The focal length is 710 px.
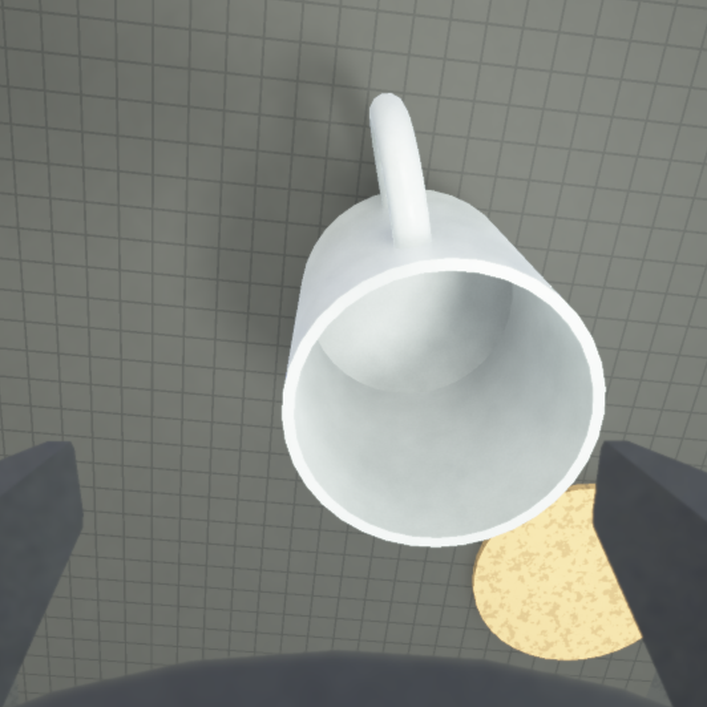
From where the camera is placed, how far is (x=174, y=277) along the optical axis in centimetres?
27.2

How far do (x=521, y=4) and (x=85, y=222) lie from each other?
0.17 metres

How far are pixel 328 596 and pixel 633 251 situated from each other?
0.666 feet

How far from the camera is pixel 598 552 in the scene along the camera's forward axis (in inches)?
12.62

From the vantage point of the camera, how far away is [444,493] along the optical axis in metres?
0.22

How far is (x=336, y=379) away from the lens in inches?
10.67

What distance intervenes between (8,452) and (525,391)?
8.50 inches

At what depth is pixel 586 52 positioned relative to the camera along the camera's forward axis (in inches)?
9.59

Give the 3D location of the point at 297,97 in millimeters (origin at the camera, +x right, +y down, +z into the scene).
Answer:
(-20, -90, 247)

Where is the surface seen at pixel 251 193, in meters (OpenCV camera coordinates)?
(-0.037, -0.059, 0.260)

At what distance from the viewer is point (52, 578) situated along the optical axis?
9.9 centimetres

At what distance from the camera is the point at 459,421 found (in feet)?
0.85

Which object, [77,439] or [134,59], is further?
[77,439]

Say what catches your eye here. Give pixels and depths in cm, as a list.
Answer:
- coaster [553, 585]: 32.7 cm
- mug [433, 366]: 28.4 cm

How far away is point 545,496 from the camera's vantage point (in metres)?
0.20

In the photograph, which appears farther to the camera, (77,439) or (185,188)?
(77,439)

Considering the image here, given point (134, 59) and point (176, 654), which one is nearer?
point (134, 59)

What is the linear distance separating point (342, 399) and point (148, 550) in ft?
0.43
